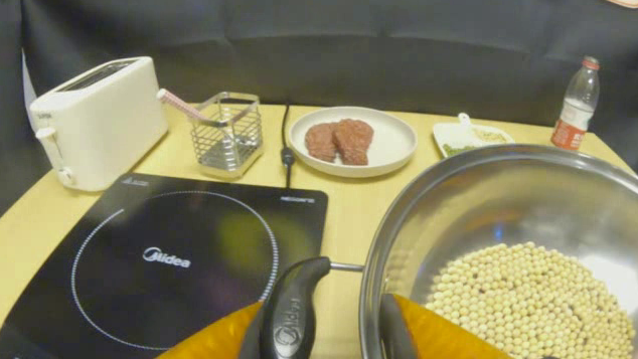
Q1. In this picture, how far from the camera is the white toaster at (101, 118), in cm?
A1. 39.3 centimeters

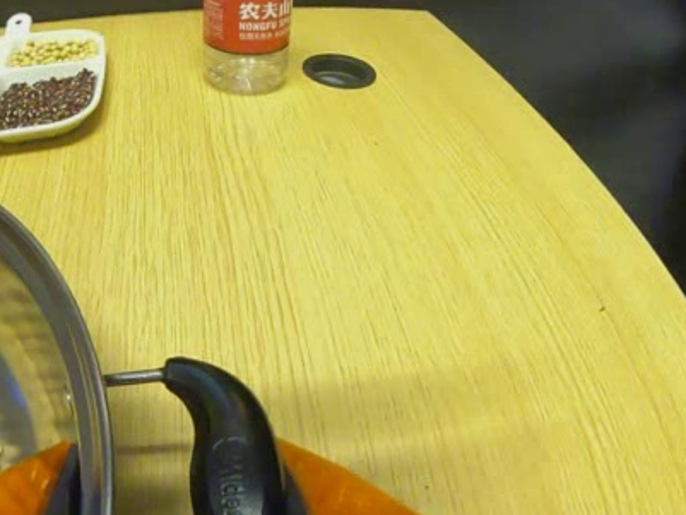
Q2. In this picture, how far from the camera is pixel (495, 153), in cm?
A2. 34.7 centimeters

